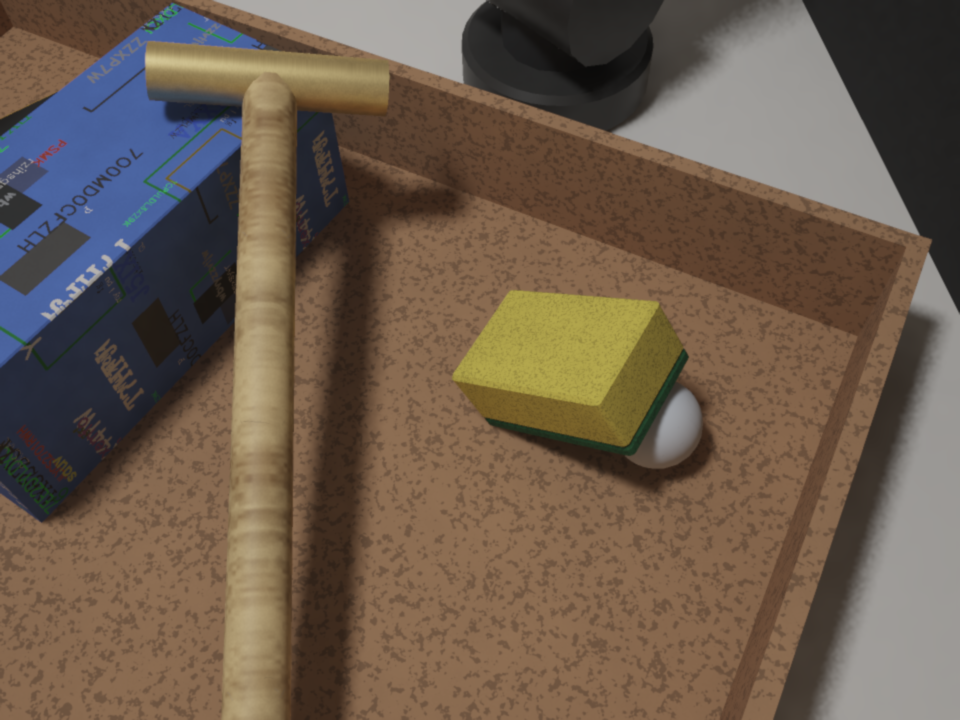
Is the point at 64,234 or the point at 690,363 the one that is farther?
the point at 690,363

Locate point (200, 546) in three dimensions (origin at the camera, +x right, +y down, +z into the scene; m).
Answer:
(-0.129, 0.086, 0.440)

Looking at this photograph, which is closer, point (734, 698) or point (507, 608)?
point (734, 698)

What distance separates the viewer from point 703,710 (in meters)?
0.395

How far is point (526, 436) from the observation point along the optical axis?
0.468m

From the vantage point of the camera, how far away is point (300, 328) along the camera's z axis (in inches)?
19.96

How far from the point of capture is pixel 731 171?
1.862 feet

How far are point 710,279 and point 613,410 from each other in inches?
6.06

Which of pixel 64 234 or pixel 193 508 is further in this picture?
pixel 193 508

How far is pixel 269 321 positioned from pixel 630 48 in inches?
12.14

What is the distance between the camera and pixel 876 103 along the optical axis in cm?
56.9

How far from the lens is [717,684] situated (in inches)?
15.79

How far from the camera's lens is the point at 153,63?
1.408 ft

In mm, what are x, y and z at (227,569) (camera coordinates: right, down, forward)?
(-97, 81, 366)

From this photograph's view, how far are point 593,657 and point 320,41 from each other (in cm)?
35.3

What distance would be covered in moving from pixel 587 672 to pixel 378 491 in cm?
12.7

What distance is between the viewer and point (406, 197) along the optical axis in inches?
21.94
